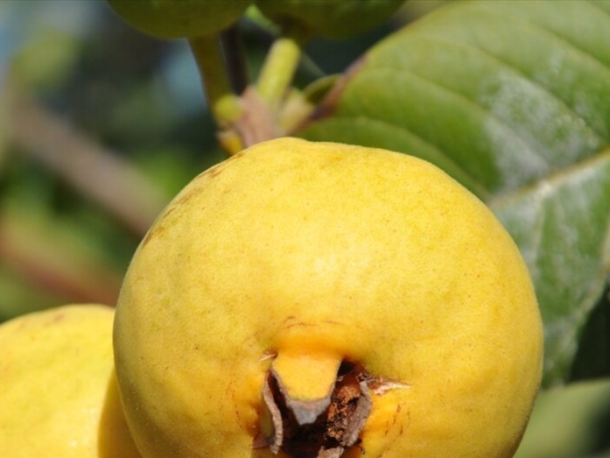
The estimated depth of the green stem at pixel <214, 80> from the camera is 27.7cm.
